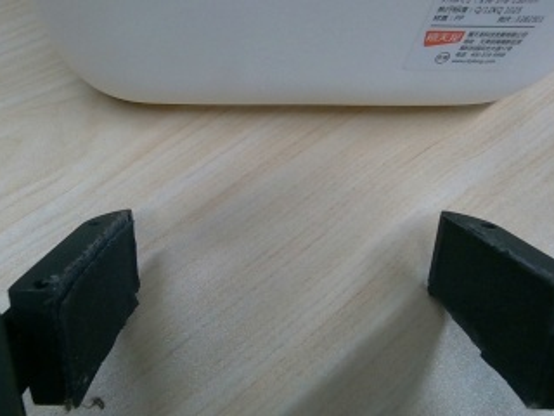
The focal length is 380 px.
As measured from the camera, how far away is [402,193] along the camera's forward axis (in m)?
0.151

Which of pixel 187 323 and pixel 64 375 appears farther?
pixel 187 323

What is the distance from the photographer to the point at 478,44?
0.435 ft

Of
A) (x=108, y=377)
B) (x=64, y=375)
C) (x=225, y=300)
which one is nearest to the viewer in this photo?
(x=64, y=375)

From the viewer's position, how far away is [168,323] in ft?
0.365

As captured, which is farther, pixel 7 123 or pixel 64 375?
pixel 7 123

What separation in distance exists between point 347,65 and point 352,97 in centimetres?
1.8

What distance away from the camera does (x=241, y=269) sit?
132 mm

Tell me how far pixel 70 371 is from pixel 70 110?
131 millimetres

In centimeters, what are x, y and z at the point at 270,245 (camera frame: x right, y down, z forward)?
(-0.2, 1.3, 13.7)

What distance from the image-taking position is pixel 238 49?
0.421 feet

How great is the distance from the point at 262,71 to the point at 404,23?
0.049 meters

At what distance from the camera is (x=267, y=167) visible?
0.153 m

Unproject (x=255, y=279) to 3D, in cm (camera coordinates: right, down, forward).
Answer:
(-0.8, 2.5, 13.0)

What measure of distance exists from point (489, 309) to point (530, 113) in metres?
0.125

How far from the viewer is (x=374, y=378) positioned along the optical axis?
0.389 ft

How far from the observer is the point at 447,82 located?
147 mm

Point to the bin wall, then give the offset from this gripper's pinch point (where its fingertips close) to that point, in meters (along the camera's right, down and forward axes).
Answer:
(257, 52), offset (-0.009, -0.061, 0.016)
